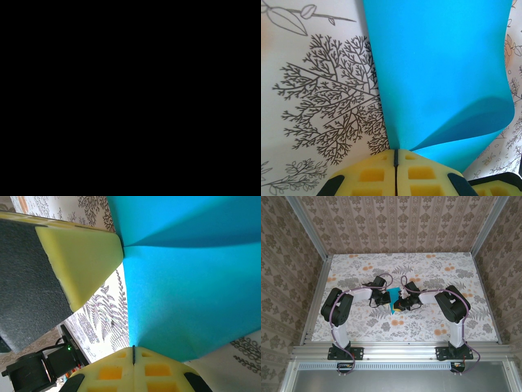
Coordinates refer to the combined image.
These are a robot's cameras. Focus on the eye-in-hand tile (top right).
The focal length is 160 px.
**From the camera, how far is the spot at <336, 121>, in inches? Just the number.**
2.8

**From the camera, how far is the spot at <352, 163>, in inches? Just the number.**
3.3

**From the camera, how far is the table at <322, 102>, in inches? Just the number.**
2.6

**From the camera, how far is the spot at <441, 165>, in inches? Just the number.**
2.7

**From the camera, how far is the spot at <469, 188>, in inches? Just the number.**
2.1

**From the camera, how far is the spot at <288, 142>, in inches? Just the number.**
2.6

